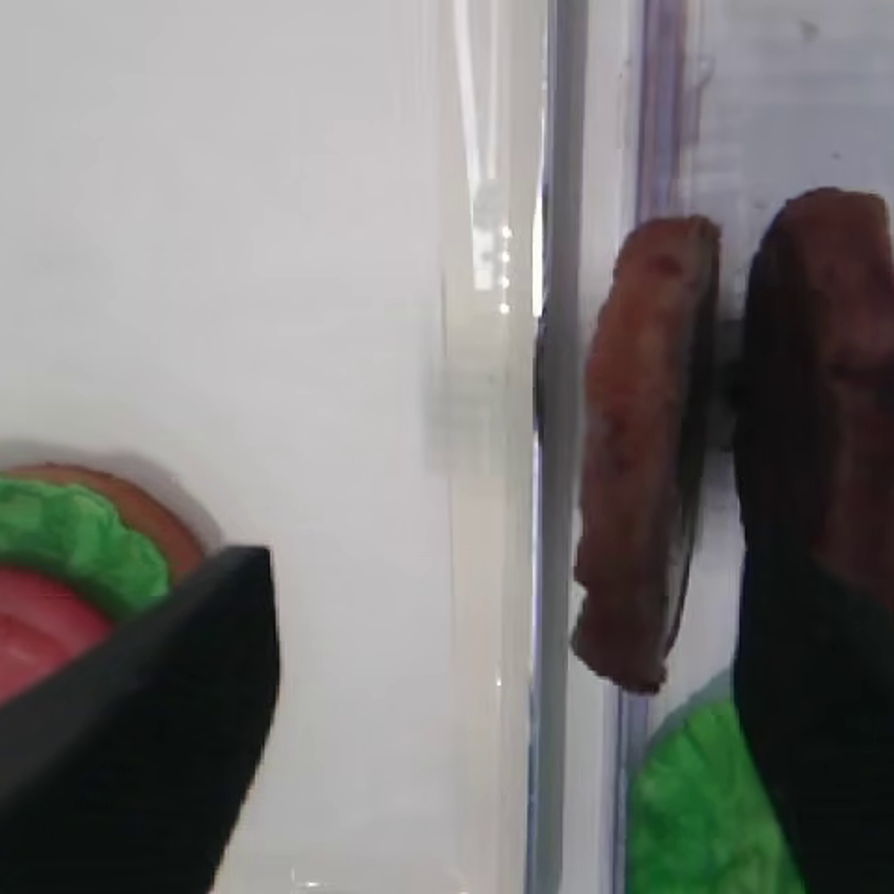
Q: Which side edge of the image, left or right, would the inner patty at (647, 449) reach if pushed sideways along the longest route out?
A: Left
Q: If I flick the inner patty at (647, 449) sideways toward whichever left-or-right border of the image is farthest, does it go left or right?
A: Left
